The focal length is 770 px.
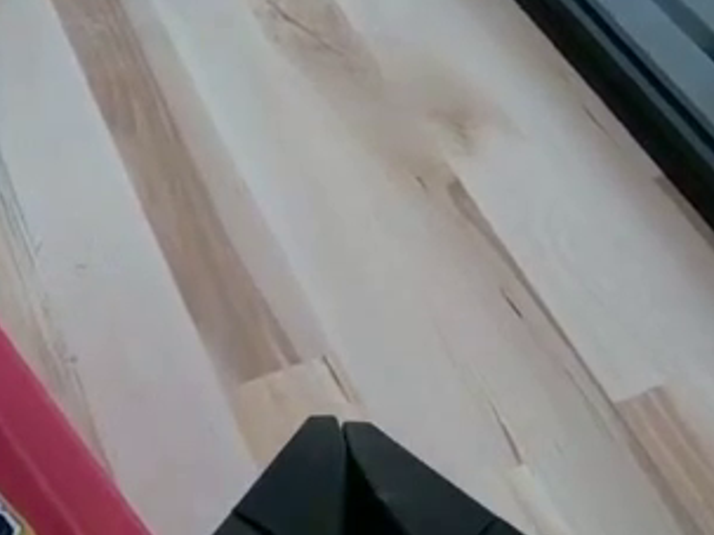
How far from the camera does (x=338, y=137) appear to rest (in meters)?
0.338

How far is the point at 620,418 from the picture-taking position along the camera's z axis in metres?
0.286

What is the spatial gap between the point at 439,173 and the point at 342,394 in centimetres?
11.7

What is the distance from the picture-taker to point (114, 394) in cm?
24.9

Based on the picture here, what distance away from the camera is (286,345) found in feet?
0.899

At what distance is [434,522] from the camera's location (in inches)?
2.87

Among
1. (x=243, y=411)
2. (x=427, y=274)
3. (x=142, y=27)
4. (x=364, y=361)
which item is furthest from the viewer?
(x=142, y=27)

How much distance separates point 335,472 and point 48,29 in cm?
31.9

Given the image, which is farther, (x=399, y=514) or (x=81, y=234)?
(x=81, y=234)

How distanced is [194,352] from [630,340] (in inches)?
6.59

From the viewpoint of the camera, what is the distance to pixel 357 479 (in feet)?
0.276

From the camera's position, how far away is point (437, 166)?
34.0 centimetres

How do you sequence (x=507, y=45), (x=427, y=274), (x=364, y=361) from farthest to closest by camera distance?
1. (x=507, y=45)
2. (x=427, y=274)
3. (x=364, y=361)

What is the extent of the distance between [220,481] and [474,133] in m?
0.198

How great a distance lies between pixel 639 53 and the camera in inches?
15.17

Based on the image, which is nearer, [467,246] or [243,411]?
[243,411]

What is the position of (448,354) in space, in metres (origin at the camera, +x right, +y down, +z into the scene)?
(0.033, 0.032, 0.287)

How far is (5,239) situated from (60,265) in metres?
0.023

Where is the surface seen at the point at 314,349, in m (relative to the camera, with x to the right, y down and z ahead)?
(-0.016, 0.030, 0.276)

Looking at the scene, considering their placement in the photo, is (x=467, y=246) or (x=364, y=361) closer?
(x=364, y=361)

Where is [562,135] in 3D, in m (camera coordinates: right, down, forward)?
(0.092, -0.059, 0.367)

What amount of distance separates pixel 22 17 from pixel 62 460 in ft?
0.811

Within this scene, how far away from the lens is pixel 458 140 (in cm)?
35.2
